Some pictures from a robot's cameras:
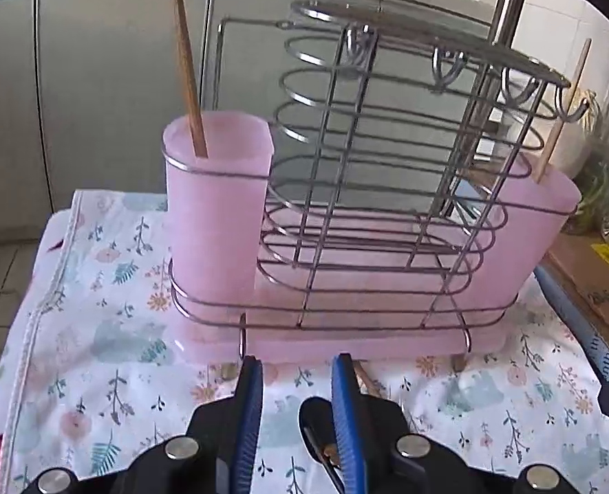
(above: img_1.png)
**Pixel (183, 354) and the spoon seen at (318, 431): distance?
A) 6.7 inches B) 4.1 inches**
B

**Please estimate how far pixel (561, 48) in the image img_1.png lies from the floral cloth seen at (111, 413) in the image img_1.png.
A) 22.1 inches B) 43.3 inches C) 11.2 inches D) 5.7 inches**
B

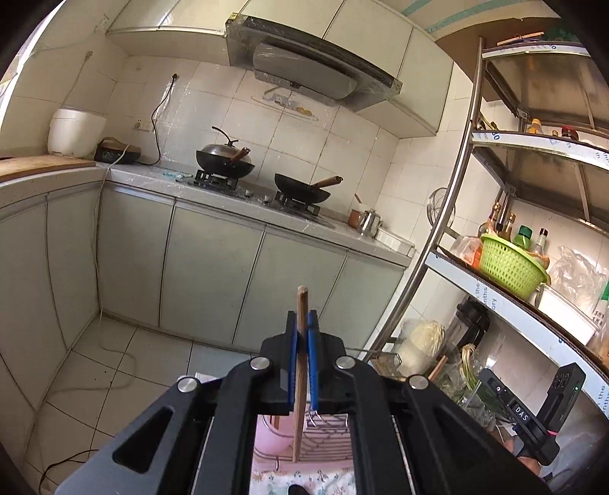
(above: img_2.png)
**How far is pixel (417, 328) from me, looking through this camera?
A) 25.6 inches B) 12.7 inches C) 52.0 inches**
A

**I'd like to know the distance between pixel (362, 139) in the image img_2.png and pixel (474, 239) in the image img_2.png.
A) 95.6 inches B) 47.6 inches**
B

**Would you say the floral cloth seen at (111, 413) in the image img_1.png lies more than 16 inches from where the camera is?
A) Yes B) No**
B

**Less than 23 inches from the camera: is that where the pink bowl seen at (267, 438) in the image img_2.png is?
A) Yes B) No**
A

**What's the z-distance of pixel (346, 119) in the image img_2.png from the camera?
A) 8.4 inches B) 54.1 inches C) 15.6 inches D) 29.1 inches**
B

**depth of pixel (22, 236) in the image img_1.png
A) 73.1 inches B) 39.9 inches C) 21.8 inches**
B

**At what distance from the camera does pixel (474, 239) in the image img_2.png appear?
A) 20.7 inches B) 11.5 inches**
A

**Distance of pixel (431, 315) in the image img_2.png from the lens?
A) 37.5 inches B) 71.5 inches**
A

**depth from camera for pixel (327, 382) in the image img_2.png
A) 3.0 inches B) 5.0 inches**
A

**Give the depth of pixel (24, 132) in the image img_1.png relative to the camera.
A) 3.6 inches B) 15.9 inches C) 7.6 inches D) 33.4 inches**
D

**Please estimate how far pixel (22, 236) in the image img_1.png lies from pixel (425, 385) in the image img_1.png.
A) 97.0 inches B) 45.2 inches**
B

